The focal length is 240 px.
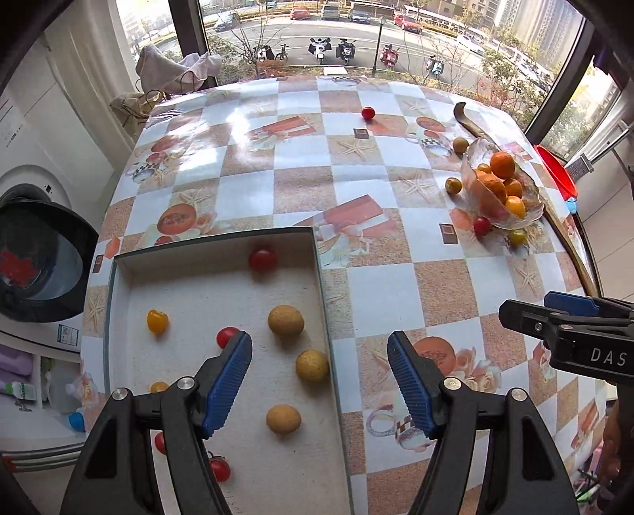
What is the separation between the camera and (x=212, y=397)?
0.218ft

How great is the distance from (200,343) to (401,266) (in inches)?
7.68

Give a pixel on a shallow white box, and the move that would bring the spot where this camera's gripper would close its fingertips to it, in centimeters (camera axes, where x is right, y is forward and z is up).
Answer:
[119,285], offset (-20.2, 5.6, 2.0)

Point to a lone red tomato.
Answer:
(367,113)

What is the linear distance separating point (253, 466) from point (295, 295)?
15.7cm

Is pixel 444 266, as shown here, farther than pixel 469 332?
Yes

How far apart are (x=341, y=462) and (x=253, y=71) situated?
229.4 cm

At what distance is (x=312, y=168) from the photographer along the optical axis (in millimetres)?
262

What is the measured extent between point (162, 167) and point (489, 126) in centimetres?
56.7

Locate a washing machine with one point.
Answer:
(36, 254)

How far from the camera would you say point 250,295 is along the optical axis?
0.675 ft

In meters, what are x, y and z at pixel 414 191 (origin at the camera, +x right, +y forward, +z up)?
(0.109, 0.255, 0.090)

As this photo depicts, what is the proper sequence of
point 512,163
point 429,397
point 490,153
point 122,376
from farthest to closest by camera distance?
point 490,153, point 512,163, point 122,376, point 429,397

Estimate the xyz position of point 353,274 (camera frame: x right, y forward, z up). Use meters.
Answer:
(0.031, 0.218, -0.003)

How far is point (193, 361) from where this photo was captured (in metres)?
0.18

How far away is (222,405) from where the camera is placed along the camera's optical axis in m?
0.07

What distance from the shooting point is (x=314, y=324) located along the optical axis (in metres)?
0.20

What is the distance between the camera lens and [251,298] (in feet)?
0.67

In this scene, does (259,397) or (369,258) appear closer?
(259,397)

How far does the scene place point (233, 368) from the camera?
87 mm

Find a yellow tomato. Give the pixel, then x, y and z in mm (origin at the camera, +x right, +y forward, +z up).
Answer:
(157, 321), at (-144, 180, -45)
